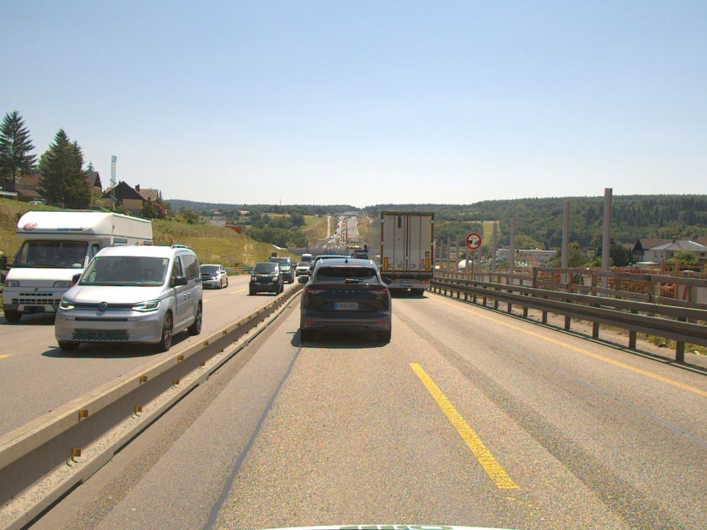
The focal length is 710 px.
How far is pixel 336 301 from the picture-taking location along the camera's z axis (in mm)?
13121

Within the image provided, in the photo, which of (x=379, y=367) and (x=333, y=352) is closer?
(x=379, y=367)

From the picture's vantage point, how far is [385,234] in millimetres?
34337

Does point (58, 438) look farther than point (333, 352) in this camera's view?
No

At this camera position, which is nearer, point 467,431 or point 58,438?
point 58,438

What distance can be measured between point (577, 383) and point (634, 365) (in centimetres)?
231

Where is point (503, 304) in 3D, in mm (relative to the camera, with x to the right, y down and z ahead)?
(5759, 1457, 27393)

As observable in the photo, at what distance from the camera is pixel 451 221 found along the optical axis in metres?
34.6

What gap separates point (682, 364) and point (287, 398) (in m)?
6.92

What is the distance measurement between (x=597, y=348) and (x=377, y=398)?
7056 mm

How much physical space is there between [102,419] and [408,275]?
29.4 meters

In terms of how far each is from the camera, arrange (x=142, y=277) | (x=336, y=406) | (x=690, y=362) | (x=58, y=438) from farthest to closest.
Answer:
(x=142, y=277) > (x=690, y=362) > (x=336, y=406) > (x=58, y=438)

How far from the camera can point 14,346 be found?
1260 centimetres

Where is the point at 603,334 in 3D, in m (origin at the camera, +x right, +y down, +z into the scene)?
(5.76, 1.53, 16.41)

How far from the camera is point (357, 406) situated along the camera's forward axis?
7.76 m

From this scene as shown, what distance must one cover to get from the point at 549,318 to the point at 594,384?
11.6 m

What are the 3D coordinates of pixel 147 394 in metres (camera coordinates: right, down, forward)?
(-1.91, 1.15, 6.66)

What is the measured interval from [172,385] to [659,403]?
217 inches

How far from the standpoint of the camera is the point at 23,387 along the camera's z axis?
27.9 ft

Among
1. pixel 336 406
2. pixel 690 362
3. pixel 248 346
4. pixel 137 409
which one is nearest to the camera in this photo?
pixel 137 409

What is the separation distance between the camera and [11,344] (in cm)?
1306

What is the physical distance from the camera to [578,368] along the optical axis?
1091 centimetres

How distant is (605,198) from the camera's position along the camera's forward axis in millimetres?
27399
